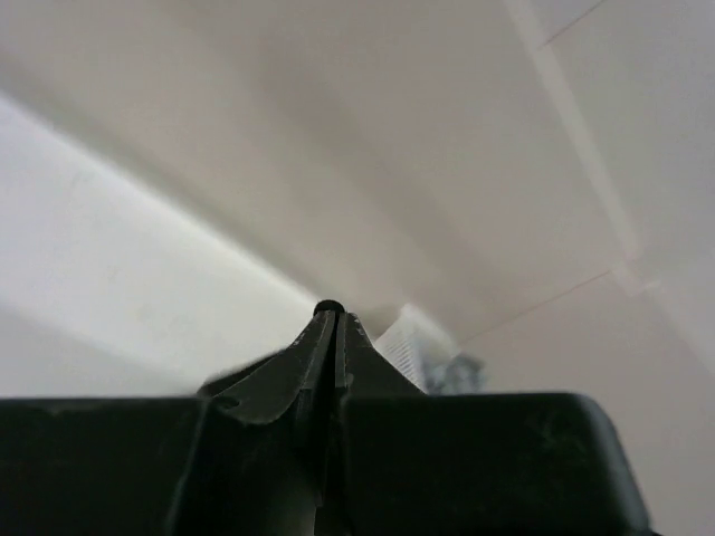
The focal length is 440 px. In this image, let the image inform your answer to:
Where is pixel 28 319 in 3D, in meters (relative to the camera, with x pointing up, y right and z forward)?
(-0.044, -0.312, 0.419)

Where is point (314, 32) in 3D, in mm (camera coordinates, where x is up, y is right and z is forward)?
(295, -42, 529)

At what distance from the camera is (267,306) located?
73.0cm

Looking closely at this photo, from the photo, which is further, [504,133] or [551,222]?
[551,222]

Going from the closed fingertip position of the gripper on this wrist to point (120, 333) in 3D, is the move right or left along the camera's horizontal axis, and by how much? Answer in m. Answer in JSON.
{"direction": "left", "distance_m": 0.254}

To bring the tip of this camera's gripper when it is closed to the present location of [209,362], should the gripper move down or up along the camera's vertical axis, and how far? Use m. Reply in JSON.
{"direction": "down", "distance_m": 0.099}

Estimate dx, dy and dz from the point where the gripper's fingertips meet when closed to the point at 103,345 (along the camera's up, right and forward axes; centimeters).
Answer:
(-6.0, -26.1, 31.7)

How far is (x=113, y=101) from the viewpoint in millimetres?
574

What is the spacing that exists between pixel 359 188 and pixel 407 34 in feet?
0.79

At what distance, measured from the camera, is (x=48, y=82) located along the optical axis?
550 millimetres

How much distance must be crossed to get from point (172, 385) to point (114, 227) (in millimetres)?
219

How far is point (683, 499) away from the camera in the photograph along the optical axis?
0.68 meters

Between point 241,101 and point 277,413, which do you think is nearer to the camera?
point 277,413

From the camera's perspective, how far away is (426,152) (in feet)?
2.19

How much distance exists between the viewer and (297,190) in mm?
703

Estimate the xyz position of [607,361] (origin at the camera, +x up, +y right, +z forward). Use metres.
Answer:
(-0.170, 0.505, 0.845)

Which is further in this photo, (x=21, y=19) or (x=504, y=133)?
(x=504, y=133)

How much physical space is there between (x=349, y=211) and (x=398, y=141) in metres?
0.15

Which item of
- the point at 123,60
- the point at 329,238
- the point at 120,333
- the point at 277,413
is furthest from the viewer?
the point at 329,238

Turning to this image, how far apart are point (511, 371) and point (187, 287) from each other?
2.359 feet

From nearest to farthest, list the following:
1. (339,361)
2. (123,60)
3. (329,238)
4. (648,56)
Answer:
1. (339,361)
2. (123,60)
3. (648,56)
4. (329,238)

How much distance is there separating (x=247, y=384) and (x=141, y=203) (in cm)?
61.1

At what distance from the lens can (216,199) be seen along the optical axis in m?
0.70

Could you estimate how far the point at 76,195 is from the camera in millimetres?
536

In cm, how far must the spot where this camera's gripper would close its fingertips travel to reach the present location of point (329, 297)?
75.8

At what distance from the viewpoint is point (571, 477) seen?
0.03 meters

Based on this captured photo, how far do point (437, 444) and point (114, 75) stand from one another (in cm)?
65.8
